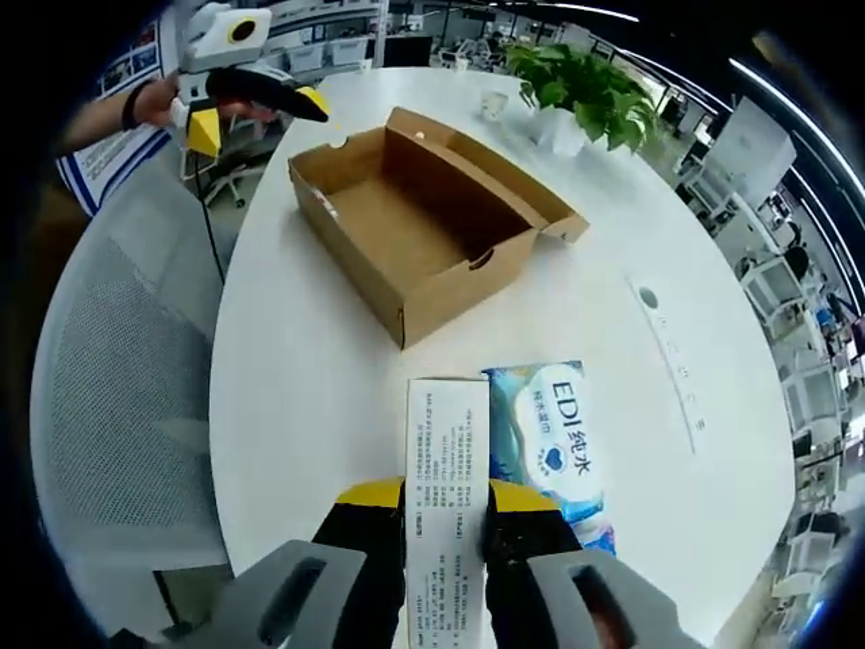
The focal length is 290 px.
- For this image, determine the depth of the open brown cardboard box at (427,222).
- The camera is 35.1 centimetres from the open brown cardboard box at (427,222).
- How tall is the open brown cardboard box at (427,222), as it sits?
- It stands 9.0 centimetres high.
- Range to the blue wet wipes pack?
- About 18.5 centimetres.
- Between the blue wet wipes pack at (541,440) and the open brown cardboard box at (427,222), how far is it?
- Around 29.8 centimetres.
